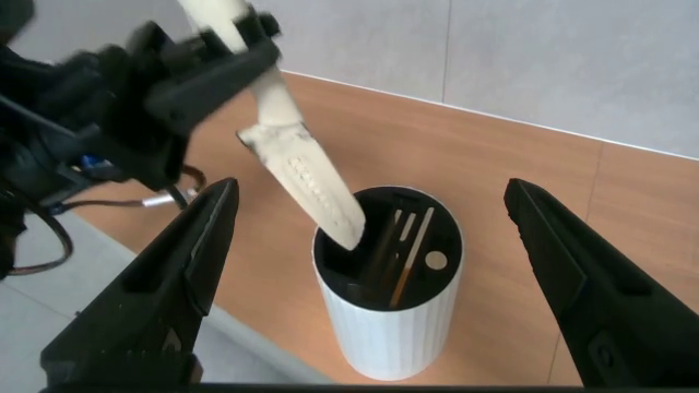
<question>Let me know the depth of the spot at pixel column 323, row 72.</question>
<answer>87.7cm.</answer>
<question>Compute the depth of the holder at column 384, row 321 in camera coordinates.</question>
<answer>The depth is 31.9cm.</answer>
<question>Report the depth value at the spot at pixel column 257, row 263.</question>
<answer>59.4cm.</answer>
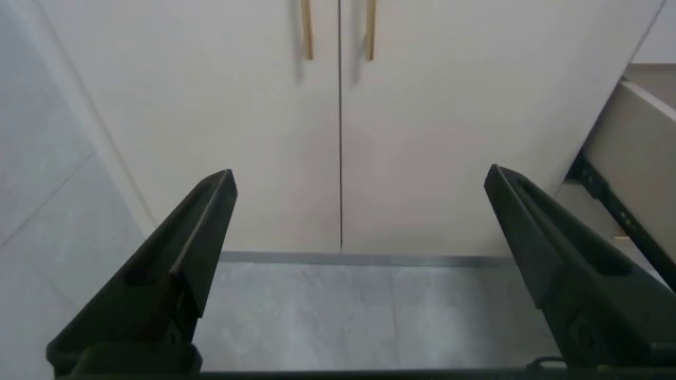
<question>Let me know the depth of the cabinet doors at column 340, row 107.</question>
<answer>53.3cm.</answer>
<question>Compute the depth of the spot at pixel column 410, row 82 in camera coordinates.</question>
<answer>The depth is 50.4cm.</answer>
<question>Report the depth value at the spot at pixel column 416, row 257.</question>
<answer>88.5cm.</answer>
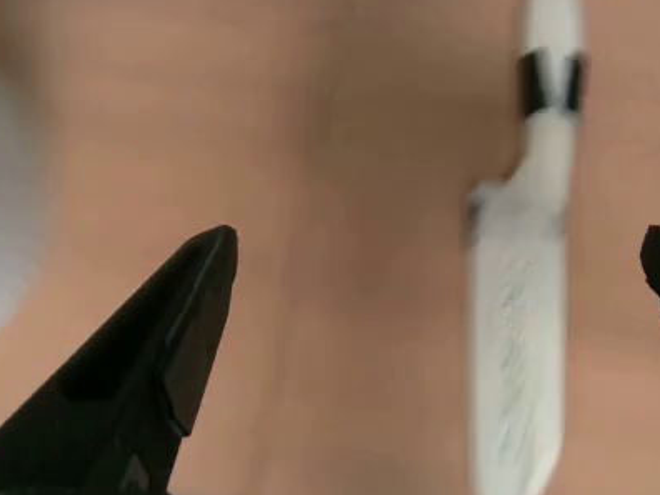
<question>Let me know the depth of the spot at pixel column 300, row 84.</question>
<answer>29.5cm.</answer>
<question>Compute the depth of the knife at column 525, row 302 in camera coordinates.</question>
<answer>The depth is 24.3cm.</answer>
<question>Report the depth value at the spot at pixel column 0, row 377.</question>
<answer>27.1cm.</answer>
